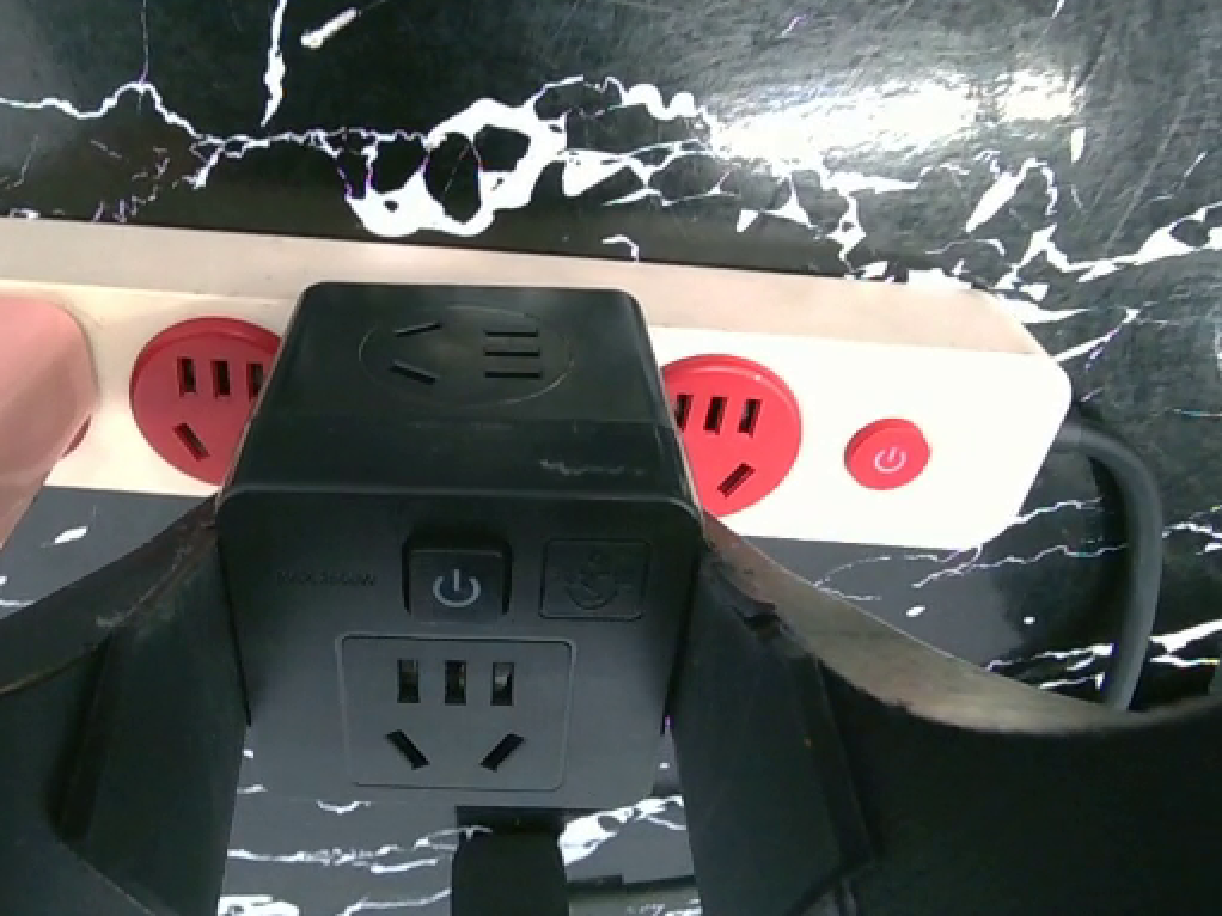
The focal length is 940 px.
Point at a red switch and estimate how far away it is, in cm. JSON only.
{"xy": [881, 453], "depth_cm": 17.5}
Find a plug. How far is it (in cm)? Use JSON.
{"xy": [462, 536], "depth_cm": 11.4}
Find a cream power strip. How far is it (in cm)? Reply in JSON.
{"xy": [952, 393], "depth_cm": 17.0}
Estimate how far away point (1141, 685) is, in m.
0.251
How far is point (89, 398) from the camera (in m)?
0.171
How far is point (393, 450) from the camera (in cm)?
11.6
